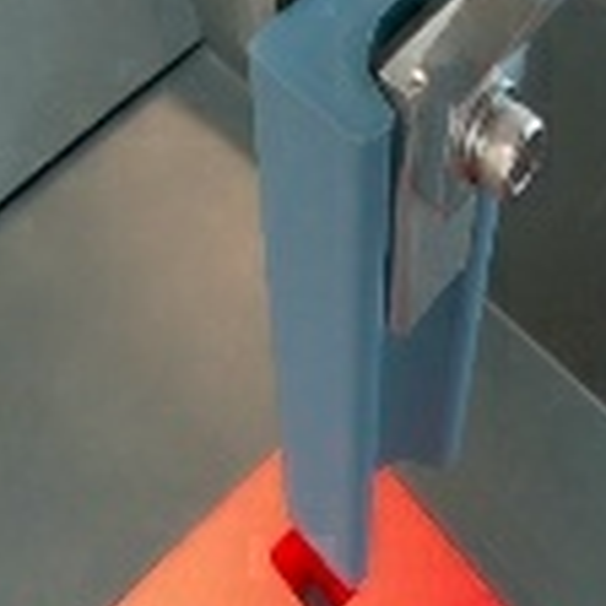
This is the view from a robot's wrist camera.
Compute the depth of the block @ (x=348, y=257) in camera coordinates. I'd say 0.128 metres.
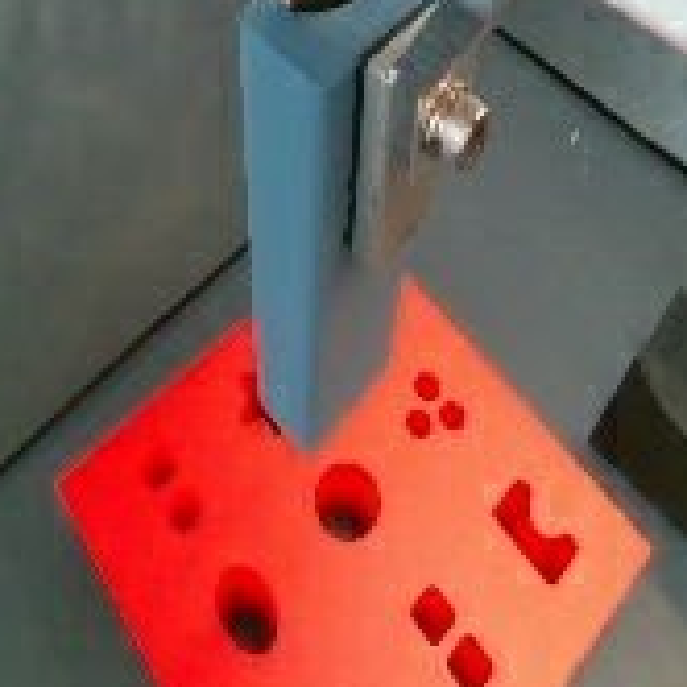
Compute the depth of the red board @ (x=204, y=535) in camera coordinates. I'd say 0.338 metres.
